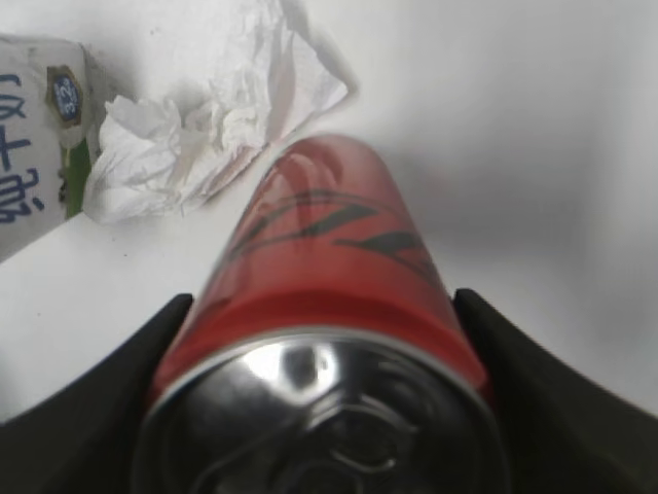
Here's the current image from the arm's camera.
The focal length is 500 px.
the surface at (x=531, y=63) depth value	185 mm
straight-line distance the surface at (x=215, y=376) to the surface at (x=531, y=63)	165 mm
camera-to-surface at (x=220, y=468) distance	75 mm
farther of the surface at (x=166, y=248) and the surface at (x=296, y=396)	The surface at (x=166, y=248)
